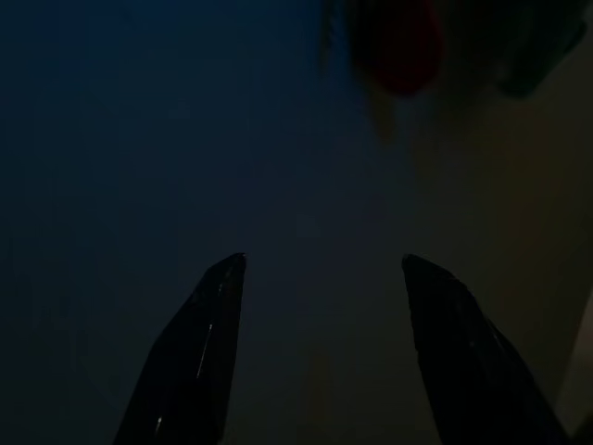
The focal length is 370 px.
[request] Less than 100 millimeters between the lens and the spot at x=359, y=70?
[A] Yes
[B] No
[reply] [B] No
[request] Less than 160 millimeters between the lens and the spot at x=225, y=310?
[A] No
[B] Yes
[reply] [B] Yes
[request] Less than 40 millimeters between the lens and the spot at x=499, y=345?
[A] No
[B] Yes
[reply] [A] No
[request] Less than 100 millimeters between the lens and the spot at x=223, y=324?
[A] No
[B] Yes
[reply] [B] Yes
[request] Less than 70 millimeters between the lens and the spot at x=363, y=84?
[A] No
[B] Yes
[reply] [A] No
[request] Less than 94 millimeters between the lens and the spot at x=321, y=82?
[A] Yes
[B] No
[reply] [B] No
